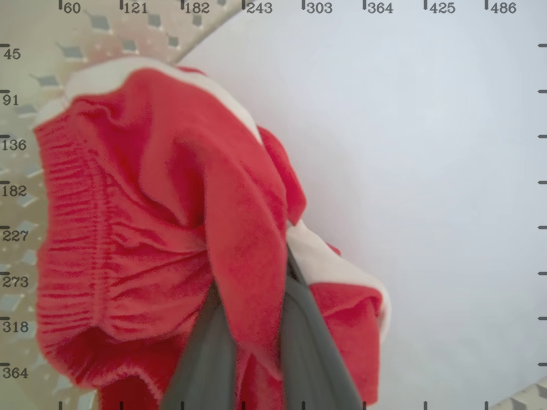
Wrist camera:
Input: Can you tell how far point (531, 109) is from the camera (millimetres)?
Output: 128
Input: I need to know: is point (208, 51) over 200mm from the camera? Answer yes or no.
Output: no
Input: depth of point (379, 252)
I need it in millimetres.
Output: 135
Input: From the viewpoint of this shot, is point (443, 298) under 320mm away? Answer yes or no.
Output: yes
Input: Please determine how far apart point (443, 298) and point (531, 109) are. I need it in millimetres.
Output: 94
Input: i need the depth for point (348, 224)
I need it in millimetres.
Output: 135
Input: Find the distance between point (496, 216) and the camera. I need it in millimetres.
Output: 127
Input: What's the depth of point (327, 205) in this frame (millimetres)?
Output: 134
